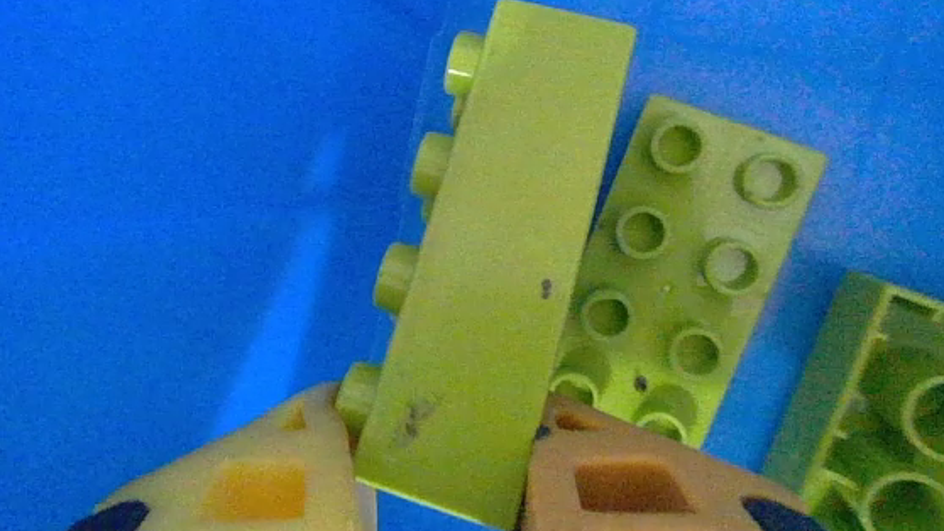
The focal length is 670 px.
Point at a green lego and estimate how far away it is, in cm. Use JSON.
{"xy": [449, 413], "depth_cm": 7.5}
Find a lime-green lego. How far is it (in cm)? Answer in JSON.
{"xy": [877, 443], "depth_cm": 10.5}
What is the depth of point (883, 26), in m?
0.12
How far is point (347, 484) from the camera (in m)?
0.07
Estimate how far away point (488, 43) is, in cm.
8.4
